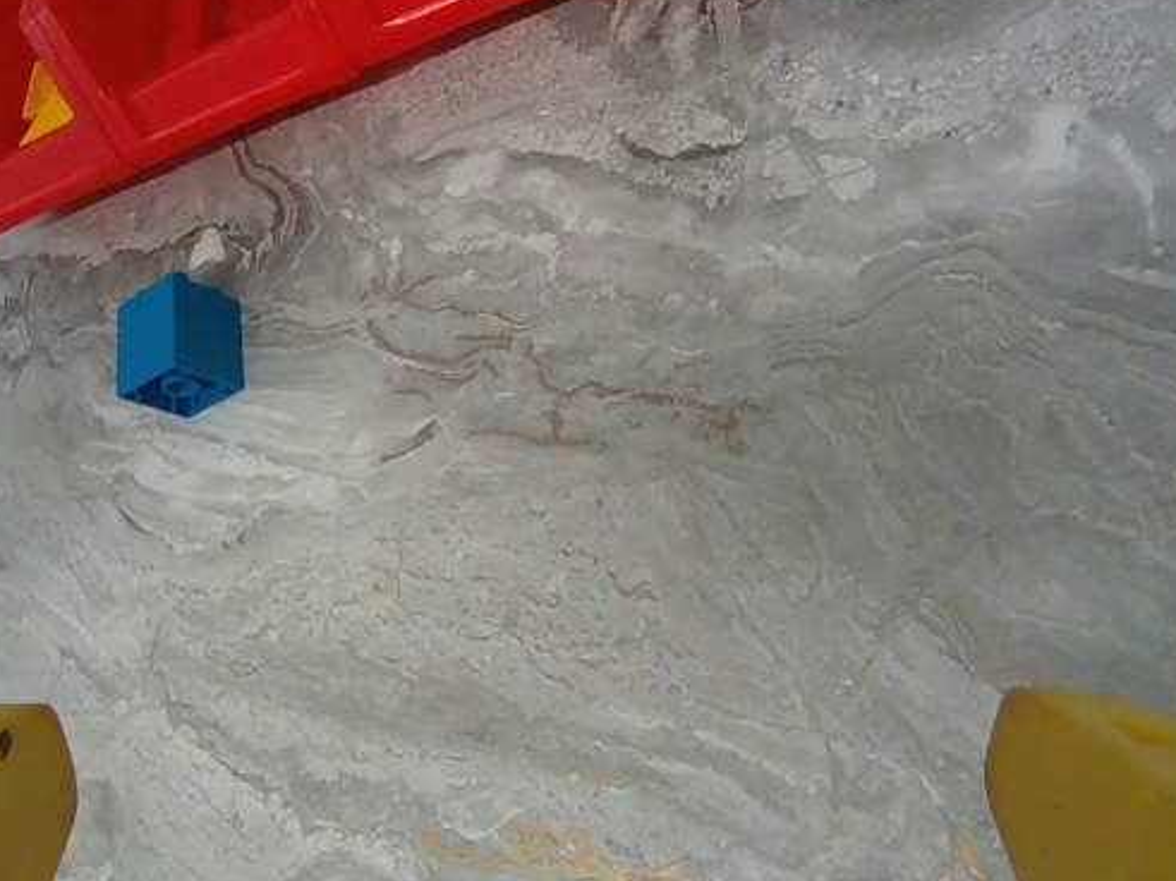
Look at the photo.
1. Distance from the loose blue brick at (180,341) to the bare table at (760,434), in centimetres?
About 20.2 centimetres.
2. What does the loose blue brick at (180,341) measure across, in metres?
About 0.044 metres.
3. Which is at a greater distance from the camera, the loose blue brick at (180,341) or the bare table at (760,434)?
The loose blue brick.
